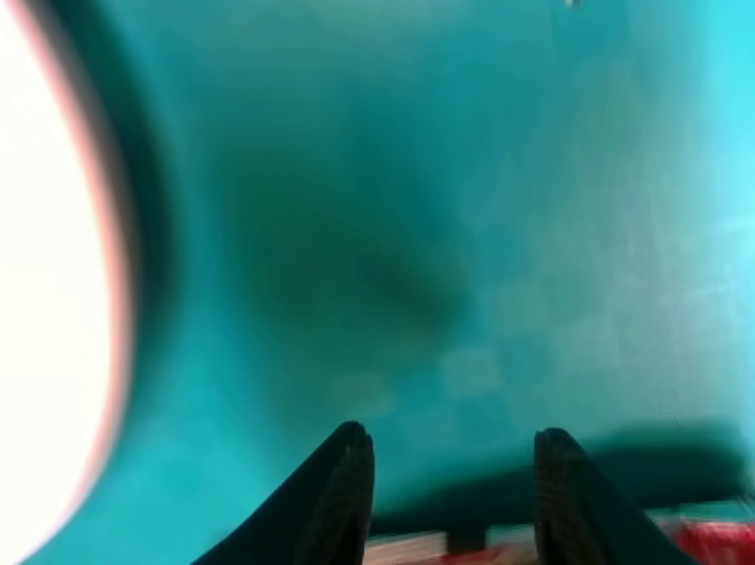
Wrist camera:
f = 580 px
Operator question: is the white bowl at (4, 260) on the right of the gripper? no
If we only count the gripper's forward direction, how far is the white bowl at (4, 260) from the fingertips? 0.031 meters ahead.
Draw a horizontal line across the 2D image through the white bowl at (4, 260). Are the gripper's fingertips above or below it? The gripper's fingertips appear below the white bowl at (4, 260) in the 2D image.
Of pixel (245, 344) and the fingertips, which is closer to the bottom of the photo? The fingertips are closer to the bottom edge than pixel (245, 344).
